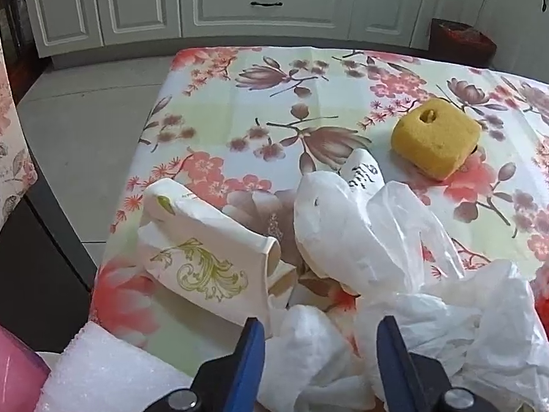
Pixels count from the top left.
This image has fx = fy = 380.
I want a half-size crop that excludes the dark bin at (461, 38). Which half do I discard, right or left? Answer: Right.
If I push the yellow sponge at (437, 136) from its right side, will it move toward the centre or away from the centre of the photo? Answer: Toward the centre.
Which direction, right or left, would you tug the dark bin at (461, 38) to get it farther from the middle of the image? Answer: Right.
